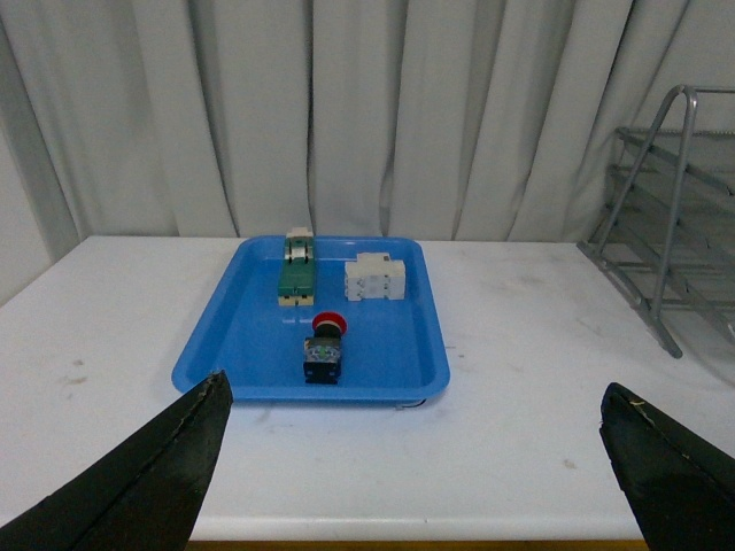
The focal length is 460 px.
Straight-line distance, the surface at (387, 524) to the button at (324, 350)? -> About 17.3 cm, straight-line.
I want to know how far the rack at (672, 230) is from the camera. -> Depth: 50.9 cm.
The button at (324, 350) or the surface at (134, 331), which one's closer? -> The button at (324, 350) is nearer the lens.
